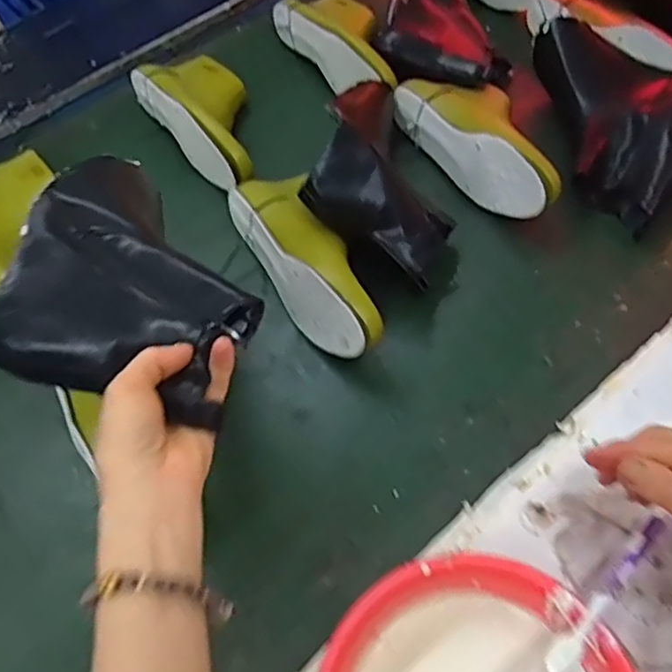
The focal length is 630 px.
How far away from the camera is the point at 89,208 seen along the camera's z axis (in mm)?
460

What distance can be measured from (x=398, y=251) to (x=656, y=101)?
1.183 ft

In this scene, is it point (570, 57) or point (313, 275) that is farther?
point (570, 57)

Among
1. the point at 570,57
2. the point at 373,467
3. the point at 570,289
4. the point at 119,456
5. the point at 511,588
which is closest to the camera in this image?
the point at 119,456

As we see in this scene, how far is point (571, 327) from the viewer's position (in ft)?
1.989

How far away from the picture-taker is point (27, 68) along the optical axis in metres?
0.872

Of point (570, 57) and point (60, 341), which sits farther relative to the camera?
point (570, 57)

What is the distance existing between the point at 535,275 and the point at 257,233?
29.3 centimetres

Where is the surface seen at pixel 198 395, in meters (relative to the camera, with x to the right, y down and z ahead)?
(-0.089, 0.038, 0.419)

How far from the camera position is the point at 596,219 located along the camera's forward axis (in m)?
0.667

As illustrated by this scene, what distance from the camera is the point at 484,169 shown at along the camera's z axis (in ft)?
2.155

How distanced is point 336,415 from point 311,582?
0.480ft

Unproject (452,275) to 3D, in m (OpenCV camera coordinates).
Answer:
(0.122, -0.063, 0.648)

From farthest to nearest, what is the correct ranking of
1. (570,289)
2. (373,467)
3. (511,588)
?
(570,289) > (373,467) > (511,588)

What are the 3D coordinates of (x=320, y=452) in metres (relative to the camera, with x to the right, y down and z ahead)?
(-0.014, 0.106, 0.579)

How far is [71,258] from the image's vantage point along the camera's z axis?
0.438 m

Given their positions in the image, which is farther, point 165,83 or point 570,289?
point 165,83

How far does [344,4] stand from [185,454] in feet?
2.448

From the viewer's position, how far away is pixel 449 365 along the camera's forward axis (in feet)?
1.969

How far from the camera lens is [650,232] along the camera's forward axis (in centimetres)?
63.2

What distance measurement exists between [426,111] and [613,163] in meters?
0.219

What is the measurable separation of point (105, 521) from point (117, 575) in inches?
1.32

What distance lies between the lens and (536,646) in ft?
1.361
